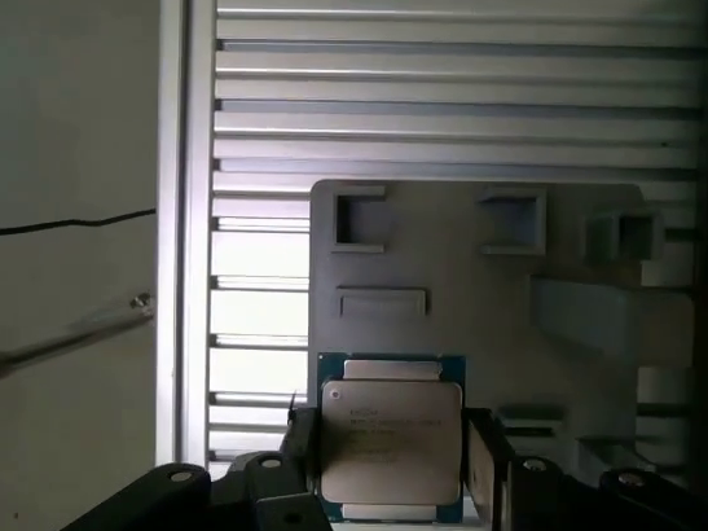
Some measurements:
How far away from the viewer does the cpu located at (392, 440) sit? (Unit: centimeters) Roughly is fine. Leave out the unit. 15
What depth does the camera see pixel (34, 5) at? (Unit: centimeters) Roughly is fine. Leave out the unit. 118
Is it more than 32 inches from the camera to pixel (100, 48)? Yes
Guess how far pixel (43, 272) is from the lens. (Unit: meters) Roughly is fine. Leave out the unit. 1.19
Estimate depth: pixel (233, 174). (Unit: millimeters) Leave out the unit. 343
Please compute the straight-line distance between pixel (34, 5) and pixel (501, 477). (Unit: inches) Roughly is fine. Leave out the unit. 58
